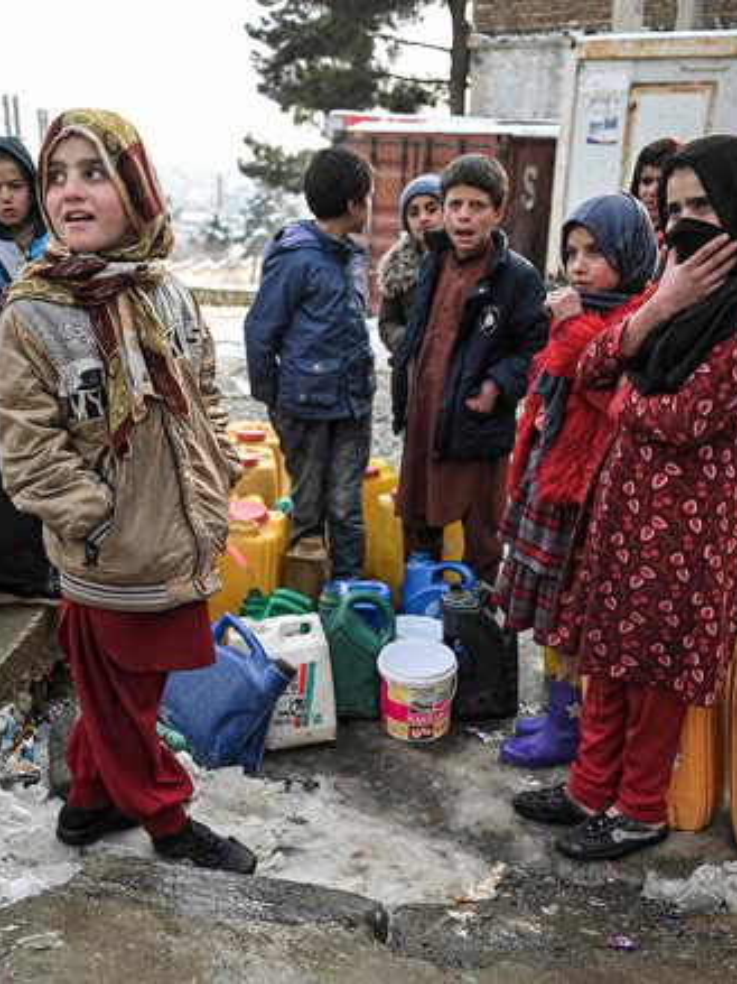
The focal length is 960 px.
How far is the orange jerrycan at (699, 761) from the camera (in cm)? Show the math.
Edges: (696, 707), (695, 832)
Real span ≈ 35.3 cm
Span in pixels = √((696 - 695)² + (832 - 707)²) = 125 px
Depth = focal length × real span / span in pixels = 960 × 35.3 / 125 = 271.1 cm
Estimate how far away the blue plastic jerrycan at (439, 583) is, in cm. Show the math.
Edges: (401, 584), (476, 584)
Real span ≈ 30.4 cm
Span in pixels = 476 - 401 = 75 px
Depth = focal length × real span / span in pixels = 960 × 30.4 / 75 = 389.1 cm
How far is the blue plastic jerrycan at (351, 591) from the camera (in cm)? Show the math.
Edges: (320, 596), (393, 606)
Real span ≈ 27.4 cm
Span in pixels = √((393 - 320)² + (606 - 596)²) = 74 px
Depth = focal length × real span / span in pixels = 960 × 27.4 / 74 = 355.5 cm
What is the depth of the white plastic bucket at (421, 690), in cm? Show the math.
Edges: (416, 638), (416, 743)
Real span ≈ 37.4 cm
Span in pixels = 743 - 638 = 105 px
Depth = focal length × real span / span in pixels = 960 × 37.4 / 105 = 341.9 cm
